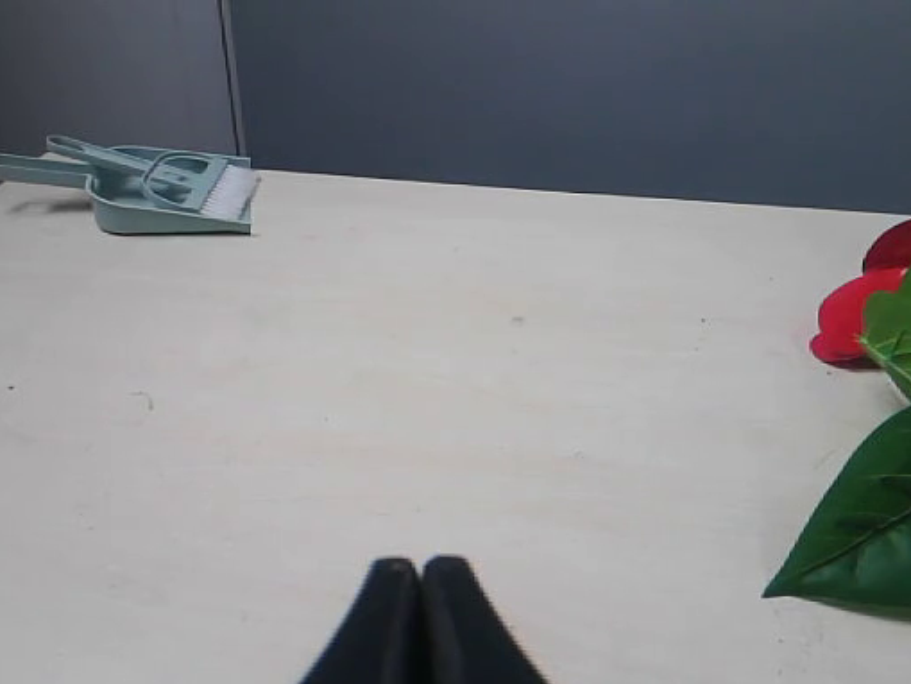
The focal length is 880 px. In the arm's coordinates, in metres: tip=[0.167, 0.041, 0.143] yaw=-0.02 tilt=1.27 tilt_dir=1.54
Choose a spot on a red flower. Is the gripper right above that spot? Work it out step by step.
Red flower: at (910, 507)
Where the gripper would land: below the picture
Offset right in the picture ≈ 0.193 m
Offset up in the picture ≈ 0.162 m
Picture right, in the arm's axes = (cos(yaw), sin(yaw)) = (cos(-0.02), sin(-0.02)) = (1.000, -0.020)
Picture up, in the arm's axes = (-sin(yaw), cos(yaw)) = (0.020, 1.000)
Move = offset right · picture right + offset up · picture up = 0.193 · (1.000, -0.020) + 0.162 · (0.020, 1.000) = (0.196, 0.158) m
Goal = tip + move = (0.167, 0.041) + (0.196, 0.158) = (0.363, 0.199) m
Length of the move = √(0.196² + 0.158²) = 0.252 m
Lined up (within 0.02 m)? 0.252 ≥ 0.02, so no
